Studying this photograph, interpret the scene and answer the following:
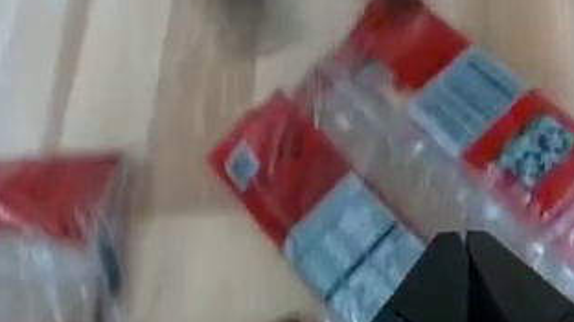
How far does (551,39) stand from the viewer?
0.22 metres

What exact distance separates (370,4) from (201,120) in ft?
0.29

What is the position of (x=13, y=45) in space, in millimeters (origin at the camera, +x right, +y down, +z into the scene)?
(-132, -57, 322)

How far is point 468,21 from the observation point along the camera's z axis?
0.23 metres

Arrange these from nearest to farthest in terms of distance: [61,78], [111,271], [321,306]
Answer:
[321,306]
[111,271]
[61,78]

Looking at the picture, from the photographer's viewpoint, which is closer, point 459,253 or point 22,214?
point 459,253

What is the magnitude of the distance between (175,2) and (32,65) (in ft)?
0.25

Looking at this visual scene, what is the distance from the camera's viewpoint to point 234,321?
22.1cm

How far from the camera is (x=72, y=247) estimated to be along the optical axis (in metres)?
0.25

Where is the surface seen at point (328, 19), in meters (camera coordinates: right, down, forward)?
(0.018, -0.061, 0.260)

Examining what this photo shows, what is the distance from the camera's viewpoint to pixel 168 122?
269mm

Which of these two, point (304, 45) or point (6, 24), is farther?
point (6, 24)

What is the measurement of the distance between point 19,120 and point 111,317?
0.368ft

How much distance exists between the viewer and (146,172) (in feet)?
0.86

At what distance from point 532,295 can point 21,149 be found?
10.35 inches

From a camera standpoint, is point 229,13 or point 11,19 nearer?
point 229,13

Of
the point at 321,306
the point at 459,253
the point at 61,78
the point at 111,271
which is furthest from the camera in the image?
the point at 61,78

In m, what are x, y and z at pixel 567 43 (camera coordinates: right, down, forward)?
(0.107, -0.045, 0.215)

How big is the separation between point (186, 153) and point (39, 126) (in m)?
0.08

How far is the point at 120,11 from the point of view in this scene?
30.7 centimetres

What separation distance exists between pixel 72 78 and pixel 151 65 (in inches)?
1.59

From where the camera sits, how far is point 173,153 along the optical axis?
0.26 meters

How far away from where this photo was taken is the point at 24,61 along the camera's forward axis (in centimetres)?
31.5
